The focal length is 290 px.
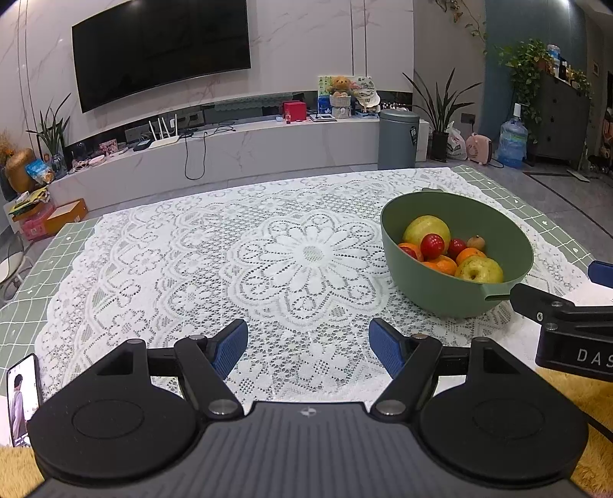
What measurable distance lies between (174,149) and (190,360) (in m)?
1.783

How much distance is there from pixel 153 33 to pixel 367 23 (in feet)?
4.684

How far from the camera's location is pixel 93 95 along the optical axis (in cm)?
128.0

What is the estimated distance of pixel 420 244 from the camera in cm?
34.7

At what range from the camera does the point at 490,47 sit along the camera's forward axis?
1.579 meters

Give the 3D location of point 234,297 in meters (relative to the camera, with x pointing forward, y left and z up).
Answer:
(0.346, 0.091, -0.051)

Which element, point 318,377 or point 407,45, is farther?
point 407,45

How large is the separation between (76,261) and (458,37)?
8.793 ft

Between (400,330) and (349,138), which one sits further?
(349,138)

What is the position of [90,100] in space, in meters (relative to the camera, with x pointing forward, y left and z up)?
(1.290, 1.474, 1.058)

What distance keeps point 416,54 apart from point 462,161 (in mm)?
921

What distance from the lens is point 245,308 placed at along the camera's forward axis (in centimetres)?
33.1

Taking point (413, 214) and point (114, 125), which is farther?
point (114, 125)

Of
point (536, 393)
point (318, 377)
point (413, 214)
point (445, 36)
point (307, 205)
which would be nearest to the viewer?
point (536, 393)

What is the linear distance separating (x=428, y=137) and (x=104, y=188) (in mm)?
2284

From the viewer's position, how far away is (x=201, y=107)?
1.661 m

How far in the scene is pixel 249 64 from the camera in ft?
4.820

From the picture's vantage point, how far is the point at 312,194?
22.28 inches

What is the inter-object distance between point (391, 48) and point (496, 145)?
1385 mm

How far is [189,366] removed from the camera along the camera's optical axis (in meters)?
0.078

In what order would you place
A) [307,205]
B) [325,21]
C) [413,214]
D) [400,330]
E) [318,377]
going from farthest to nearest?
[325,21]
[307,205]
[413,214]
[400,330]
[318,377]

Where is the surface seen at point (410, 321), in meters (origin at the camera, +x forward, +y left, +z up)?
(0.301, -0.115, -0.073)

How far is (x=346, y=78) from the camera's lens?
167.7 centimetres
